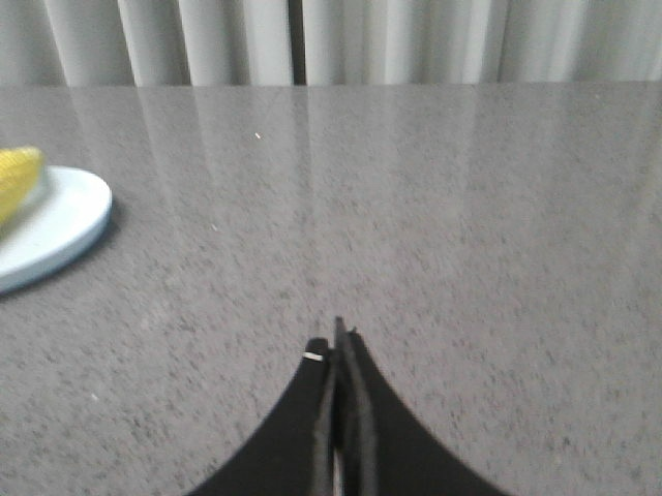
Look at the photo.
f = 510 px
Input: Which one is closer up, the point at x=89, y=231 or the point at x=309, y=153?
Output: the point at x=89, y=231
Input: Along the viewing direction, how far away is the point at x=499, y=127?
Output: about 22.5 inches
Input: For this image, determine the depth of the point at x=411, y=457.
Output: about 2.7 inches
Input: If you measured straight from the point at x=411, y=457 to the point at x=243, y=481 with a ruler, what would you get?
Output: about 0.9 inches
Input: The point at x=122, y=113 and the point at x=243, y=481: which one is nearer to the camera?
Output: the point at x=243, y=481
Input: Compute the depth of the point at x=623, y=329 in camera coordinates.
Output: about 11.4 inches
